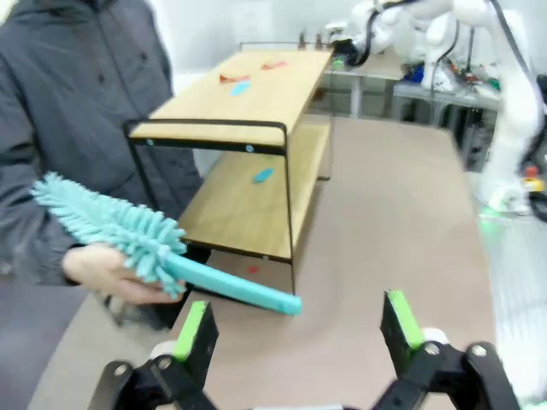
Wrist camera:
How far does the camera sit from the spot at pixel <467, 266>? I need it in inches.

22.3 inches from the camera.

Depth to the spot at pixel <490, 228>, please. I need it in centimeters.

The spot at pixel <490, 228> sits about 82.1 centimeters away.

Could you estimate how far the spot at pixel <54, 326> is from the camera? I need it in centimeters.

It's about 136.5 centimeters away.

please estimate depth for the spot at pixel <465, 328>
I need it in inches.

Its depth is about 18.4 inches.

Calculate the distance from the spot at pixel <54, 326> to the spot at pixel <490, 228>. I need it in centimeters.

It's about 211.7 centimeters.

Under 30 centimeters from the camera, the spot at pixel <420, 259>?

no

